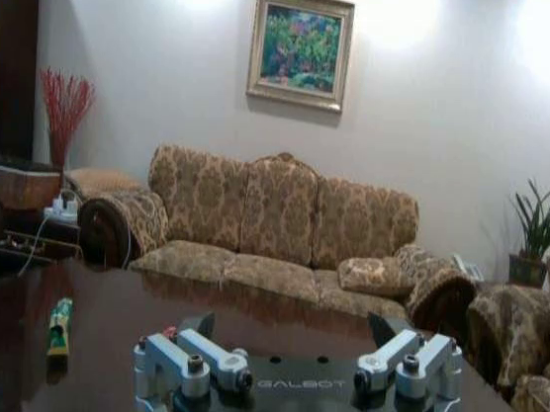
Along the camera's viewing axis, the spot at x=412, y=250 is 2.21m out.
The spot at x=106, y=202 sits 1.86m from the camera.
The spot at x=339, y=102 and the spot at x=441, y=245 sit about 1.26m from each other.
The spot at x=107, y=237 appears at a camera distance of 1.86m.
In camera coordinates, the spot at x=509, y=211 has a depth of 2.68m.
In camera coordinates, the spot at x=339, y=102 has a depth of 2.68m.
Along the camera's viewing axis, the spot at x=441, y=245 is 2.72m out.
The distance between the lens and the spot at x=237, y=117 is 2.71m.
